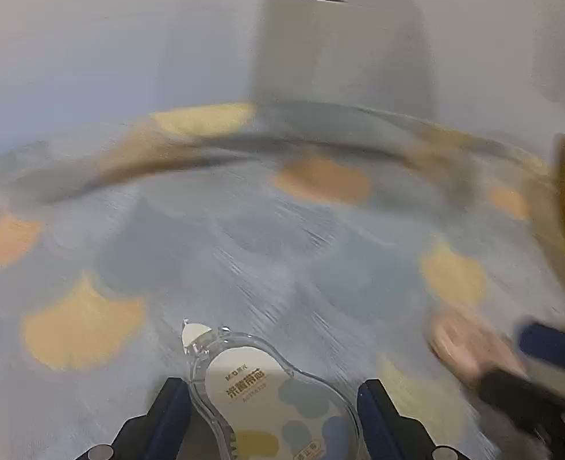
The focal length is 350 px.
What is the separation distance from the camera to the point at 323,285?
145mm

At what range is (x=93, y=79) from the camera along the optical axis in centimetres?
22.2

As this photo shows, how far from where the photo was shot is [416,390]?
0.127m

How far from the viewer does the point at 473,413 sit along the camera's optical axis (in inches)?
4.78

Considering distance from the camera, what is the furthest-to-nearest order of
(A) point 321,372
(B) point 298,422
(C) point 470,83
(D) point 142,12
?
1. (C) point 470,83
2. (D) point 142,12
3. (A) point 321,372
4. (B) point 298,422

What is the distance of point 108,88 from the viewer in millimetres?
231

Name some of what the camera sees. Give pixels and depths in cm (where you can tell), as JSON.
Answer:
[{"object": "pink block", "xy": [465, 342], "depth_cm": 13.5}, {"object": "clear pear-shaped correction tape", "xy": [281, 429]}]

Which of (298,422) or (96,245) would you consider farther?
(96,245)

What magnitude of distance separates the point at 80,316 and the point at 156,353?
0.040m

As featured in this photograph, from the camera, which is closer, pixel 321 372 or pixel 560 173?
pixel 321 372

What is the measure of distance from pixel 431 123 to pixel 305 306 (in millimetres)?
186

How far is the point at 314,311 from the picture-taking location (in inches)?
5.35

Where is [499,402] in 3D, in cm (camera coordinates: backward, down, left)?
(-10.7, 6.3, -8.7)

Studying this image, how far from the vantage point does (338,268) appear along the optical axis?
0.502ft

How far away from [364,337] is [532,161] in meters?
0.338

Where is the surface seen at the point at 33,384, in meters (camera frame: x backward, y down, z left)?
(-0.104, 0.056, 0.099)

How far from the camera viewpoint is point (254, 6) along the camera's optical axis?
8.58 inches

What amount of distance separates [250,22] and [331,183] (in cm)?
13.9
